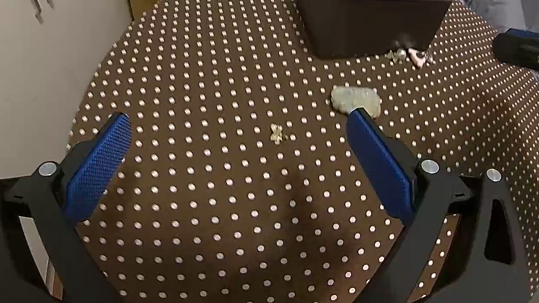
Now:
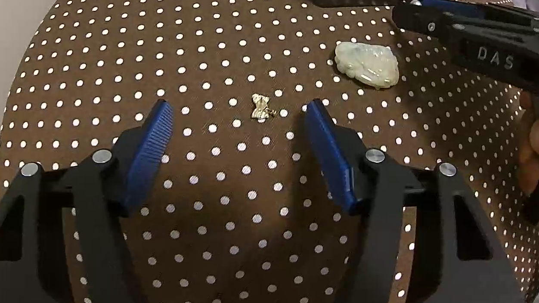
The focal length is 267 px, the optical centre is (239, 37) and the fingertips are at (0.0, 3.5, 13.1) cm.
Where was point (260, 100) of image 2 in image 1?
[276, 128]
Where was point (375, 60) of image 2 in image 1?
[362, 100]
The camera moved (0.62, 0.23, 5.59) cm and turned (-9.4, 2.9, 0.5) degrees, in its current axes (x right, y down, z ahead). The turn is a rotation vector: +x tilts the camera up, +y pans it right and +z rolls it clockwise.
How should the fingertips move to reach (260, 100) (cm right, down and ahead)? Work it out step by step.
Same point in image 1: (276, 128)
Lens distortion: too large to triangulate
Depth by eye ≈ 12.7 cm
Right of the camera = (x - centre x) * depth / focal length = (260 - 239) * 12.7 / 267 = 1.0 cm
Down from the camera = (y - centre y) * depth / focal length = (100 - 37) * 12.7 / 267 = 3.0 cm
Offset = (right, down, depth) - fingertips = (1.0, 3.0, 12.7) - (0.0, 3.5, 13.1) = (1.0, -0.5, -0.4) cm
Between the fingers? yes
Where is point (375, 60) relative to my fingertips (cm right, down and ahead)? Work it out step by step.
Same point in image 1: (362, 100)
Lens distortion: large, but it has little effect on this depth
Corrected for the turn = (362, 100) rotated by (9.4, -2.9, -0.5) degrees = (344, 53)
Parallax in x = 344 - 375 = -31 px
Pixels from centre = 344 - 239 = 105 px
Depth = (focal length * move right - pixels from centre * move ahead) / parallax = (267 * 0.62 - 105 * 5.59) / (-31) = (165.54 - 586.95) / (-31) = -421.41 / (-31) = 13.6 cm
Right of the camera ≈ 7.7 cm
Down from the camera ≈ 1.3 cm
Offset = (right, down, depth) - fingertips = (7.7, 1.3, 13.6) - (0.0, 3.5, 13.1) = (7.7, -2.2, 0.5) cm
Between the fingers? no
